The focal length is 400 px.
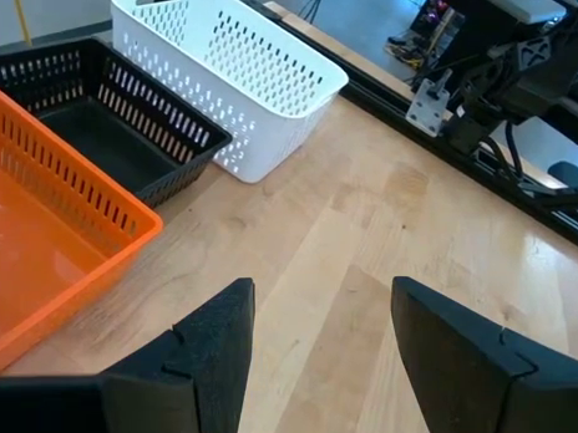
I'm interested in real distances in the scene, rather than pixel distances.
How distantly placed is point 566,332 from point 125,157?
1.526ft

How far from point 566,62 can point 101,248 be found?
1.655 ft

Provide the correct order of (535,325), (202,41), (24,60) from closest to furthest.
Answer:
(24,60)
(535,325)
(202,41)

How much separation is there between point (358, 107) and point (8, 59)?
1.366 feet

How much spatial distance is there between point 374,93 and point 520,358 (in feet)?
1.827

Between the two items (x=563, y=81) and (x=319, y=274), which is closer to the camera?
(x=319, y=274)

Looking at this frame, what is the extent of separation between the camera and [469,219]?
48.9cm

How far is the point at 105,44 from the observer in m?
0.334

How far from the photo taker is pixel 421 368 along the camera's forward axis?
8.8cm

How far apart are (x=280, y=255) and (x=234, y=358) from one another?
25.2 centimetres

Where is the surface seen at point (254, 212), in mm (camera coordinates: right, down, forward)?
(-30, -4, 354)

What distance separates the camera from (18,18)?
5.892ft

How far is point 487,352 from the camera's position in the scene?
0.065m

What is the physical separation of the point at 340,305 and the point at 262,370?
9.0cm

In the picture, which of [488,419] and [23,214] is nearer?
[488,419]

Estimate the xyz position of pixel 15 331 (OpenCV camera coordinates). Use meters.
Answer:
(-0.116, 0.049, 0.168)

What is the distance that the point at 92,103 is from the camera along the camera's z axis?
35.8cm

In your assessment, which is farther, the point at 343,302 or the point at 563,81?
the point at 563,81

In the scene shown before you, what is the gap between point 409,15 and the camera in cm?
417.9

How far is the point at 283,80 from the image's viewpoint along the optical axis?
442 mm

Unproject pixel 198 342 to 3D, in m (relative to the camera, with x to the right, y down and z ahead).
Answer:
(-0.016, 0.022, 0.069)

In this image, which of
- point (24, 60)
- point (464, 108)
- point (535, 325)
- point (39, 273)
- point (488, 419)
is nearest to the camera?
point (488, 419)

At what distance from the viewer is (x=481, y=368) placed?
6.6 cm
